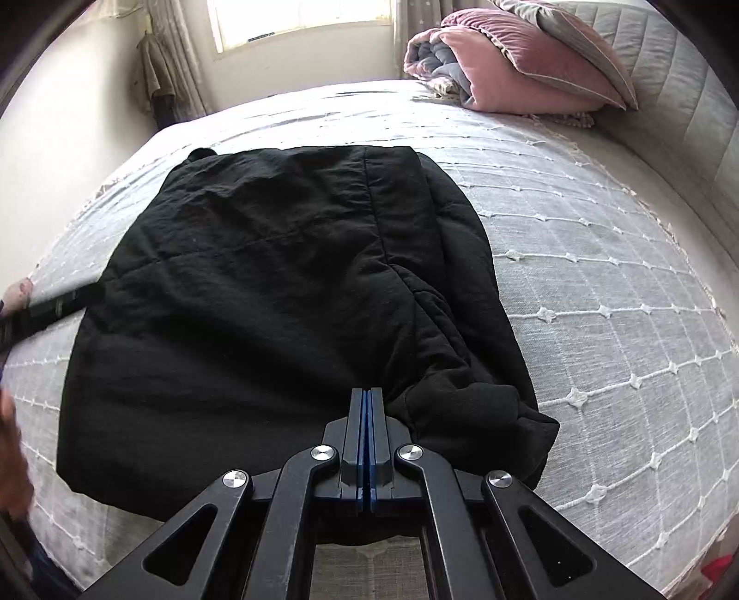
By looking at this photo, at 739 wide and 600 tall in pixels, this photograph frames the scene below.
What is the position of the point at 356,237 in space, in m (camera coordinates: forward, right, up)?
(0.148, -0.008, 0.046)

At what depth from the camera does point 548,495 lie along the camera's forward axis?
0.124 metres

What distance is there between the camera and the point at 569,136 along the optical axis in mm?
481

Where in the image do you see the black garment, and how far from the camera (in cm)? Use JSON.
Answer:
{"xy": [276, 276], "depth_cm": 14.1}

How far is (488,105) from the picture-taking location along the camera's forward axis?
1.786ft

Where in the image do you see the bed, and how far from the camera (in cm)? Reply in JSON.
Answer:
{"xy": [600, 258], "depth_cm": 23.5}

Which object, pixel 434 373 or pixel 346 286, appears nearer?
pixel 434 373

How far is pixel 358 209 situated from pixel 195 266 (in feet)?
0.329

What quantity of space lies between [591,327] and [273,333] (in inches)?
9.41

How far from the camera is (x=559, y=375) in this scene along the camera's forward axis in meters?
0.170

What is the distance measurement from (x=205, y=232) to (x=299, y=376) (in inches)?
4.47

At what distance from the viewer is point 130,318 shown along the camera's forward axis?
0.119 meters

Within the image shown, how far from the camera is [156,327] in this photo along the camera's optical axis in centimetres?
12.0

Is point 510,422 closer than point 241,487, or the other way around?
point 241,487

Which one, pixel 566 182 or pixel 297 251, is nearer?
pixel 297 251

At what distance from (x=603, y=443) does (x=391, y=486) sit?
0.569 ft

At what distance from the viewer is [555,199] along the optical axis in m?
0.302

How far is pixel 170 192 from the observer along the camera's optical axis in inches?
7.16

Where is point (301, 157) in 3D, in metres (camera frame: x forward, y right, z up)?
(0.180, -0.052, 0.121)
